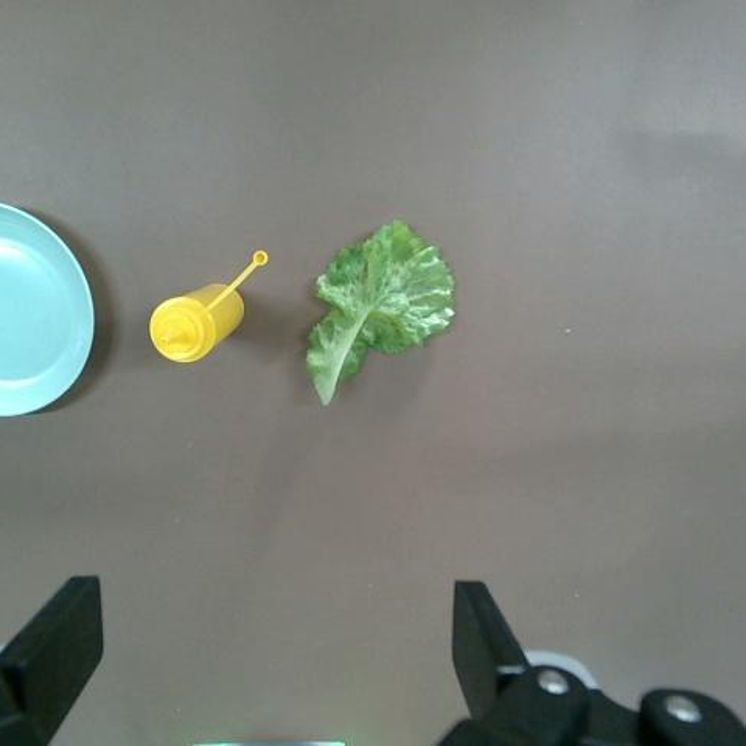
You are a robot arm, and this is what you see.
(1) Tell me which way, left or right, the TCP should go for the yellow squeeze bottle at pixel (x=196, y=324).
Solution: Left!
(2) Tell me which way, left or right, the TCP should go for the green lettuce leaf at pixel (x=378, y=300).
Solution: Right!
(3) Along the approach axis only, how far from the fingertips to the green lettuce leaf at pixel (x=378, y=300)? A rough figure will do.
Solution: I'd say 39 centimeters.
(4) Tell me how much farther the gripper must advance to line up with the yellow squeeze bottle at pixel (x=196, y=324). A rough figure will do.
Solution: Around 27 centimeters to go.
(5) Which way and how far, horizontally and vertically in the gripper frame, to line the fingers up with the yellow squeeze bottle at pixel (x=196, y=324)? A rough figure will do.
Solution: It's 7 centimeters to the left and 7 centimeters up.
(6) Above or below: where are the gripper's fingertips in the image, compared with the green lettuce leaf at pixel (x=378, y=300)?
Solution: The gripper's fingertips appear below the green lettuce leaf at pixel (x=378, y=300) in the image.
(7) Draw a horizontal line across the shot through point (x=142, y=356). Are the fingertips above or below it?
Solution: The fingertips appear below point (x=142, y=356) in the shot.
